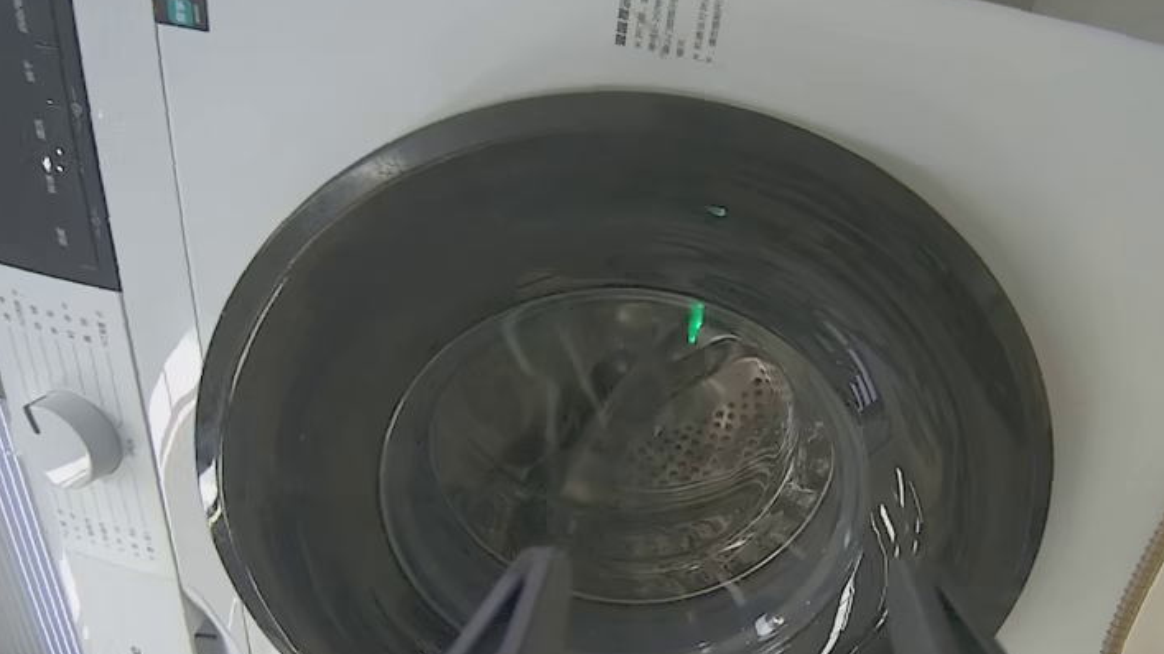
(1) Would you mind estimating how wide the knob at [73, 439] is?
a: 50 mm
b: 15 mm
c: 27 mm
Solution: a
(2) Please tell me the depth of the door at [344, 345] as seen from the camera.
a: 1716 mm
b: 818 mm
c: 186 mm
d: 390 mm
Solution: d
